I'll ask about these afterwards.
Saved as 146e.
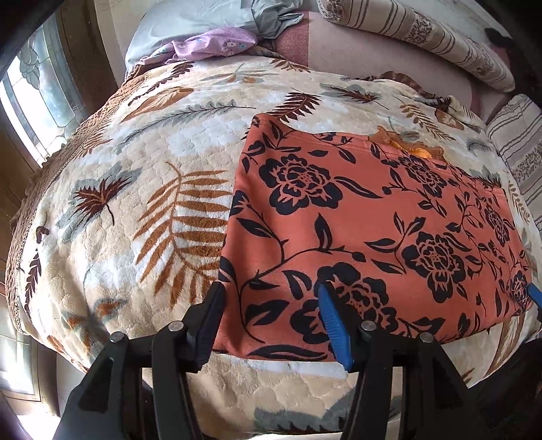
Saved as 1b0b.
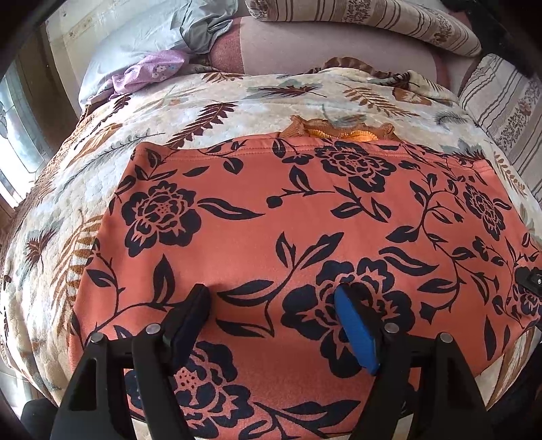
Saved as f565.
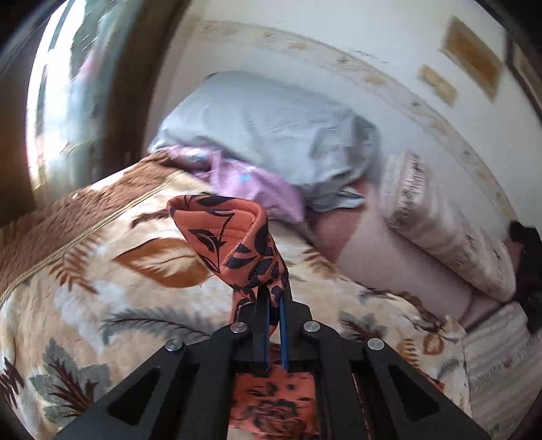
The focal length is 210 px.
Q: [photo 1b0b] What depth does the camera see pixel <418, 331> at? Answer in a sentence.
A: The z-distance from the camera to pixel <418, 331> is 0.084 meters.
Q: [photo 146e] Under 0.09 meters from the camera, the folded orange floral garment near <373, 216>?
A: No
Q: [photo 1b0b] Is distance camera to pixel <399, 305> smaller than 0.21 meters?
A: Yes
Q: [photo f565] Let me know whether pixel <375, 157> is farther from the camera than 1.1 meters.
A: No
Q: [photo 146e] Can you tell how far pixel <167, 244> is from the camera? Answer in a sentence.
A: The range from the camera to pixel <167, 244> is 0.168 meters.
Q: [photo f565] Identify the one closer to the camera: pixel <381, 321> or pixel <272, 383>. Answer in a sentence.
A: Between pixel <381, 321> and pixel <272, 383>, the one more in the foreground is pixel <272, 383>.
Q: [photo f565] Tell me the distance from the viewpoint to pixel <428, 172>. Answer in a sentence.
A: The distance from the camera to pixel <428, 172> is 0.435 meters.
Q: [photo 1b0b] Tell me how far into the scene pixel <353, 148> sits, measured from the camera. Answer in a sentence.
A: The estimated depth of pixel <353, 148> from the camera is 0.188 meters.
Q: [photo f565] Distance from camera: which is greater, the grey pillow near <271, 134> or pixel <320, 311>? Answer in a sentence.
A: Of the grey pillow near <271, 134> and pixel <320, 311>, the more distant from the viewpoint is the grey pillow near <271, 134>.
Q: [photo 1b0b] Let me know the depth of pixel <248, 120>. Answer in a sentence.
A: Relative to the camera, pixel <248, 120> sits at a depth of 0.264 meters.
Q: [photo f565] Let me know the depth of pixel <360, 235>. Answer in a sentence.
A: Looking through the camera, pixel <360, 235> is about 0.511 meters away.
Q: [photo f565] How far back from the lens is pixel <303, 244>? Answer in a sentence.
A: The camera sees pixel <303, 244> at a depth of 0.500 meters.
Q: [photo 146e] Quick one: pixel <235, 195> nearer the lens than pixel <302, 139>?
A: Yes
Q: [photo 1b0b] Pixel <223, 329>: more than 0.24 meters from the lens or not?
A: No
